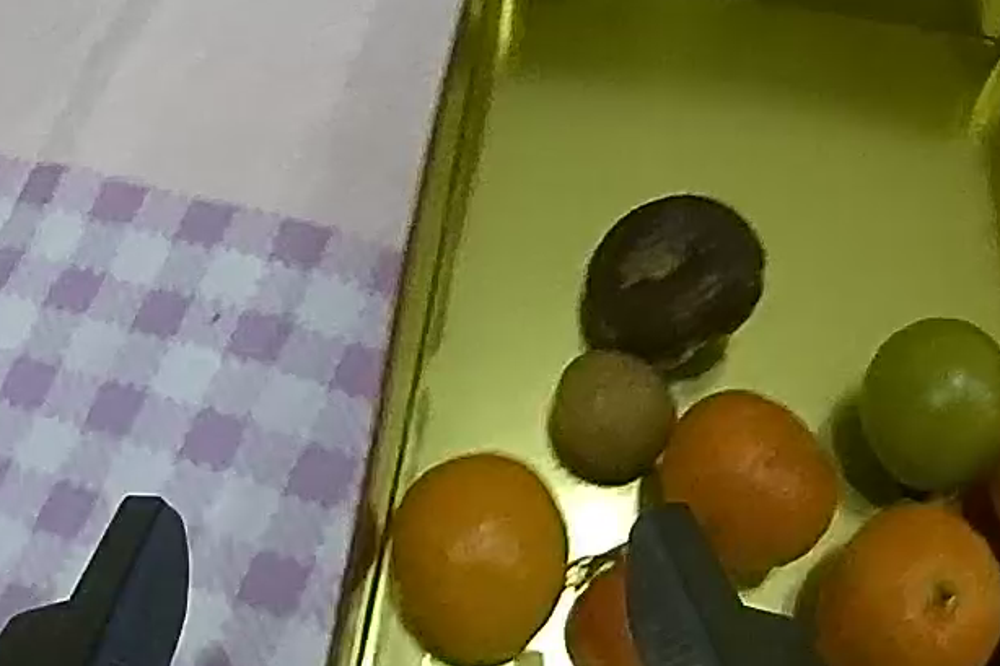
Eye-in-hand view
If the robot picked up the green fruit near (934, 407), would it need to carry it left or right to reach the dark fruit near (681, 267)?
Left
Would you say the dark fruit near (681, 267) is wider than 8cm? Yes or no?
No
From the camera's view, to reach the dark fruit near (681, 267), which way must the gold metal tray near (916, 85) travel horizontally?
Left
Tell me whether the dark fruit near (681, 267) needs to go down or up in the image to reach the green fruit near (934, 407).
Down
